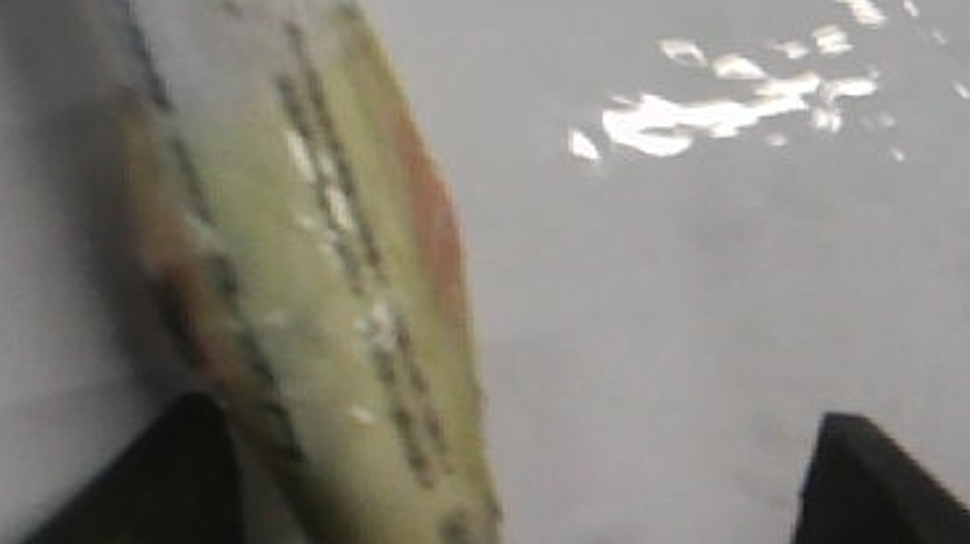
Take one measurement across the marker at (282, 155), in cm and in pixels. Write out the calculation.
Real span ≈ 2.4 cm
Endpoints: (140, 217), (407, 102)
Span in pixels = sqrt((407 - 140)^2 + (217 - 102)^2) = 291 px
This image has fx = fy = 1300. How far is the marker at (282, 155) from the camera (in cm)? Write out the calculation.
Depth = focal length * real span / span in pixels = 1300 * 2.4 / 291 = 10.7 cm
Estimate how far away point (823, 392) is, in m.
0.158
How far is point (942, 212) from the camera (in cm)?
16.8
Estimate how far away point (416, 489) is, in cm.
10.4
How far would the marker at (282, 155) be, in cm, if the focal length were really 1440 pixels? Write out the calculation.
Depth = focal length * real span / span in pixels = 1440 * 2.4 / 291 = 11.9 cm
